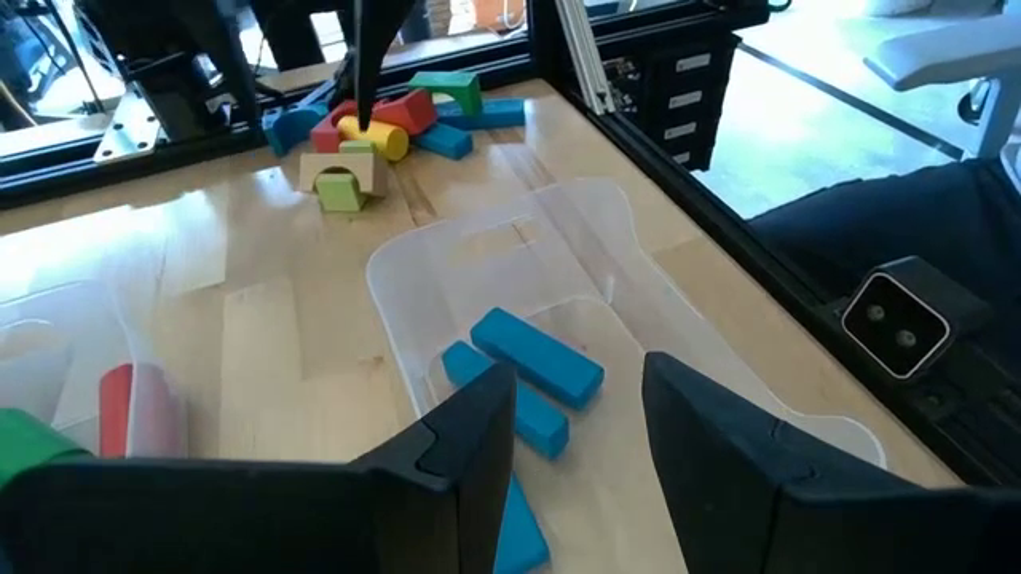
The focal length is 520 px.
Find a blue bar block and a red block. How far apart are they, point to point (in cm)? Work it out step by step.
Blue bar block: at (501, 114), depth ≈ 47.7 cm
Red block: at (409, 112), depth ≈ 44.7 cm
Offset across the image ≈ 8.0 cm
Depth offset = 47.7 − 44.7 = 3.0 cm
Total distance = √(offset across the image² + depth offset²) = √(8.0² + 3.0²) = 8.5 cm
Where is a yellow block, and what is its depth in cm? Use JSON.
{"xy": [385, 134], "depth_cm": 43.9}
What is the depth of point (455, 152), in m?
0.45
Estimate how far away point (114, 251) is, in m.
0.40
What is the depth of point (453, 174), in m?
0.44
